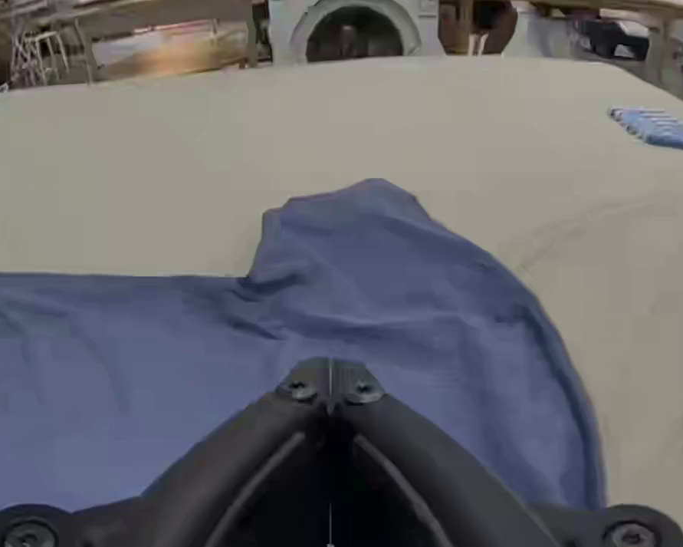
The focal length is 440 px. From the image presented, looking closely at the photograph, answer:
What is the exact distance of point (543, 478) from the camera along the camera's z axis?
19.9 centimetres

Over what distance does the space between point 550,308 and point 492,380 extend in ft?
0.315

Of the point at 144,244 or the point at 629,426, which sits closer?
the point at 629,426

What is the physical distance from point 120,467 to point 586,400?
10.14 inches

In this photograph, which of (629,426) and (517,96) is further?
(517,96)

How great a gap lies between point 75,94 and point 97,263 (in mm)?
730

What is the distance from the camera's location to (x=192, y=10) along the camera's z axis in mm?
1328

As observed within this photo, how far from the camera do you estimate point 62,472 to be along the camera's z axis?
0.201m

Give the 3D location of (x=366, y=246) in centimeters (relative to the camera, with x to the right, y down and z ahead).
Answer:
(2.0, -2.1, 34.9)

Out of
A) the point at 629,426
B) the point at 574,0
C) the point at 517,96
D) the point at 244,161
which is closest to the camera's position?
the point at 629,426

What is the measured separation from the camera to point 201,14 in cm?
136.2

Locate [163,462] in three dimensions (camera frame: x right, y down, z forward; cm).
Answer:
(-9.3, 10.7, 21.4)

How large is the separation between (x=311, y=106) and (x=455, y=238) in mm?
431

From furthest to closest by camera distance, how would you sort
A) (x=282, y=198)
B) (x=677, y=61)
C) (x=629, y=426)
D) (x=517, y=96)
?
(x=677, y=61) → (x=517, y=96) → (x=282, y=198) → (x=629, y=426)

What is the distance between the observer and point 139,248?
1.228 feet

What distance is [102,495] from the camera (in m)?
0.195

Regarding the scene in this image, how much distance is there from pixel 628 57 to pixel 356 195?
4368 millimetres

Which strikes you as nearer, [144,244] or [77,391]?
[77,391]

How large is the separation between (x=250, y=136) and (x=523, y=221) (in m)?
0.378

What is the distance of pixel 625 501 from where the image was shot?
0.188 meters

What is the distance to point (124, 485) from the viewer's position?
7.88 inches

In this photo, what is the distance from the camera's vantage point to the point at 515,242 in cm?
36.8

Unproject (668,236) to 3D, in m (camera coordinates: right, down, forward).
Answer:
(0.324, -0.018, 0.357)
